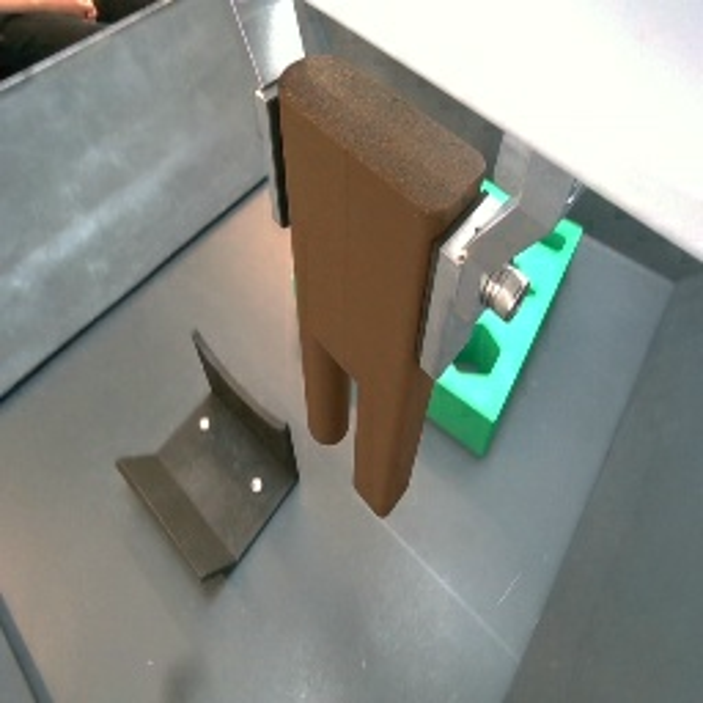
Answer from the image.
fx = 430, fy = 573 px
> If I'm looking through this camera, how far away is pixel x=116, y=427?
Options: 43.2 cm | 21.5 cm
43.2 cm
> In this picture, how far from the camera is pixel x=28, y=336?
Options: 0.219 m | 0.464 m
0.464 m
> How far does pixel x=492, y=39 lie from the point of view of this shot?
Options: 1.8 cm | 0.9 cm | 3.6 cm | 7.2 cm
7.2 cm
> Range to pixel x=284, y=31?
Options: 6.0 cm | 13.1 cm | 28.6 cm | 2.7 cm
13.1 cm
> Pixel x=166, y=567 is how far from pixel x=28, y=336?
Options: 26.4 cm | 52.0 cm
26.4 cm
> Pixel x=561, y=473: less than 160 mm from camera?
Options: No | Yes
No
